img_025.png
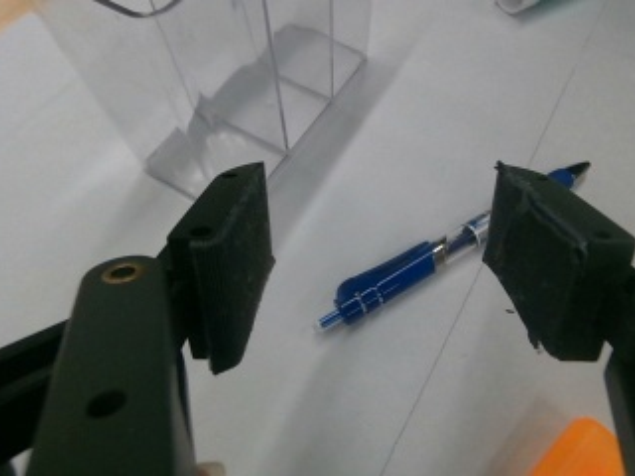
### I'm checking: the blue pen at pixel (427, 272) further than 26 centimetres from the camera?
No

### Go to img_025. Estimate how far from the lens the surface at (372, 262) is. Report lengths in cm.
18.4 centimetres

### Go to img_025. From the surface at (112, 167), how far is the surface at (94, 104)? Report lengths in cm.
4.6 centimetres

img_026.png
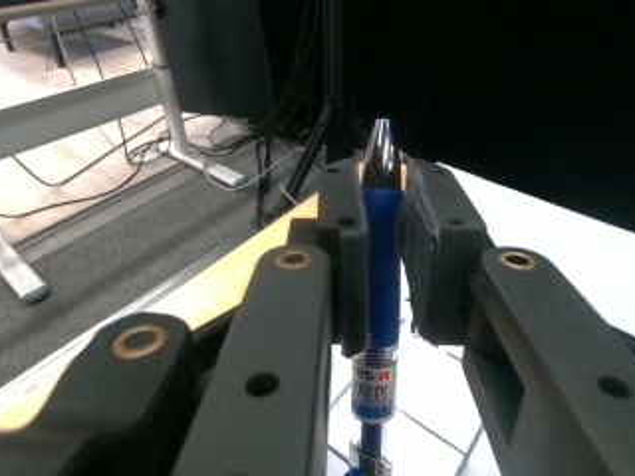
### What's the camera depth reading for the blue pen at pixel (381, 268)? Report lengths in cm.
10.7 centimetres

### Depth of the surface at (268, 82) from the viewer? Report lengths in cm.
171.6 centimetres

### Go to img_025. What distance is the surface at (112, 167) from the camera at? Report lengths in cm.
21.6 centimetres

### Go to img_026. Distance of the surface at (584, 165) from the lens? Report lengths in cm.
102.5 centimetres

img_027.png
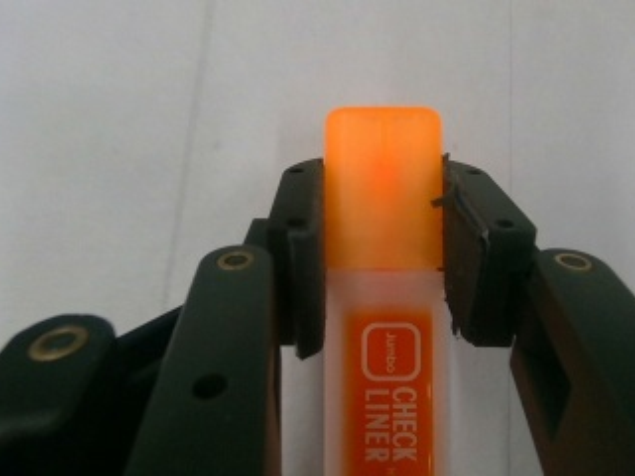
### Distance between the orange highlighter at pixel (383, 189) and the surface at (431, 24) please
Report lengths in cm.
6.8 centimetres

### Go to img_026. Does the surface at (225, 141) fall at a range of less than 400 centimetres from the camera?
Yes

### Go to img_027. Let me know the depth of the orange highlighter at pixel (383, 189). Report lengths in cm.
9.3 centimetres

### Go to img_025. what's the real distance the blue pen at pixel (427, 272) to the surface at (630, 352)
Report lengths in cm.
10.5 centimetres

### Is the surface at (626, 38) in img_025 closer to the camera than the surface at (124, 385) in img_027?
No

